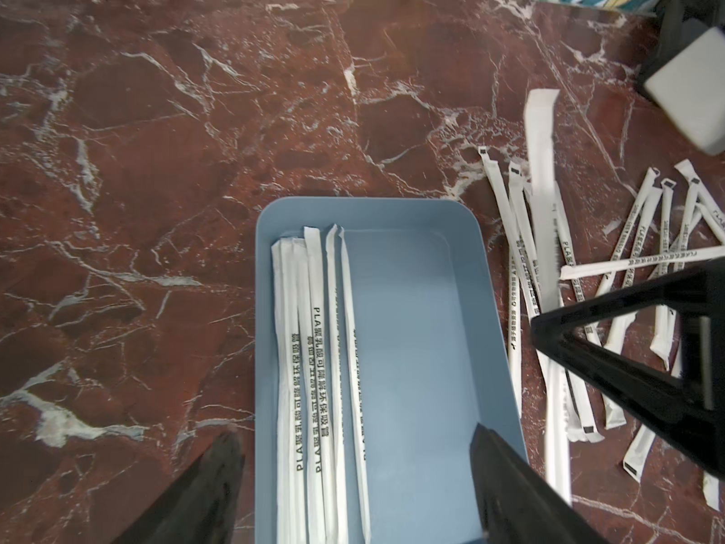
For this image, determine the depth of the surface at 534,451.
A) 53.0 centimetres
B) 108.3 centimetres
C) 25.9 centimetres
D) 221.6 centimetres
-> C
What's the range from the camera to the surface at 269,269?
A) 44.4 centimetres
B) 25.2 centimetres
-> B
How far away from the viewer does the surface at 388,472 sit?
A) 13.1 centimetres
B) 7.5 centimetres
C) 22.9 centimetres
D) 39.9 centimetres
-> C
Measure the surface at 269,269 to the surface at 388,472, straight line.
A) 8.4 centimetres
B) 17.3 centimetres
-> B
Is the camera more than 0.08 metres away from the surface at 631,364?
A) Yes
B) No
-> A
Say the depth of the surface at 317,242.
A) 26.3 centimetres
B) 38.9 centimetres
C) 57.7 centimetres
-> A
